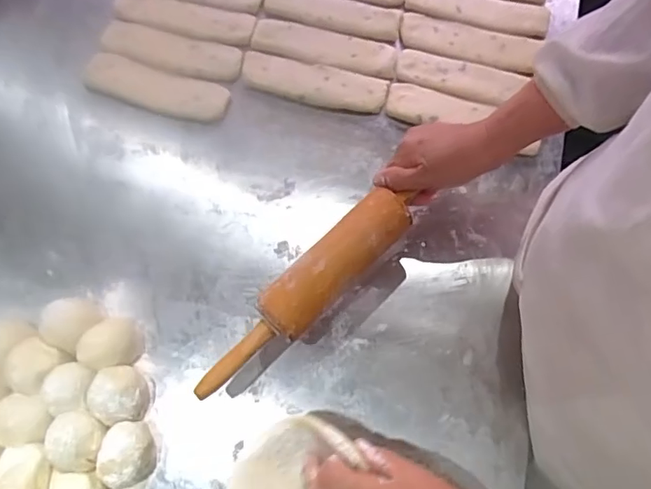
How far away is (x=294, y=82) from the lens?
2.060 feet

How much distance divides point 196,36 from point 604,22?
18.68 inches

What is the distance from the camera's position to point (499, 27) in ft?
2.144

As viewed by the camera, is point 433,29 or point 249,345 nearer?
point 249,345

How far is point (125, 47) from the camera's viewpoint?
64.6cm

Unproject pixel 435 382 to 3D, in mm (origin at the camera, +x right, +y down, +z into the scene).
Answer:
(113, 141, 517)

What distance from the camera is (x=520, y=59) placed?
2.057 ft

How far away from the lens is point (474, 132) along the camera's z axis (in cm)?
45.8

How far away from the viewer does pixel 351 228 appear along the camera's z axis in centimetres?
47.2

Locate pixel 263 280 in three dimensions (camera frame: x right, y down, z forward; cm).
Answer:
(-6.8, 4.0, 55.5)

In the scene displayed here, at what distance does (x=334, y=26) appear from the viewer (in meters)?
0.653

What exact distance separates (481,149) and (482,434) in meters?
0.276

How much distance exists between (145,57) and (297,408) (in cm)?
47.1

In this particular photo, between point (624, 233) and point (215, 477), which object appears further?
point (215, 477)

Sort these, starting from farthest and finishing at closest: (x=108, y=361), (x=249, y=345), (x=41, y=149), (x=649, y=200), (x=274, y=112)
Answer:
1. (x=41, y=149)
2. (x=274, y=112)
3. (x=108, y=361)
4. (x=249, y=345)
5. (x=649, y=200)

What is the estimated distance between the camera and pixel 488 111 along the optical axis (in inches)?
23.85

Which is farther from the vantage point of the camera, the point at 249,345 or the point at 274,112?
the point at 274,112

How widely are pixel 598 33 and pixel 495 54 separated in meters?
0.260

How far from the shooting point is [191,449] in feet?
1.660

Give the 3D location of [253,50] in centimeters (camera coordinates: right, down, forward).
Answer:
(-9.2, -24.8, 64.7)

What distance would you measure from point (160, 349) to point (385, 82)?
0.411m

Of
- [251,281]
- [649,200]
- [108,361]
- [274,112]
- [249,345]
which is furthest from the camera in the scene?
[274,112]

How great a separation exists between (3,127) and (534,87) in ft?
7.268
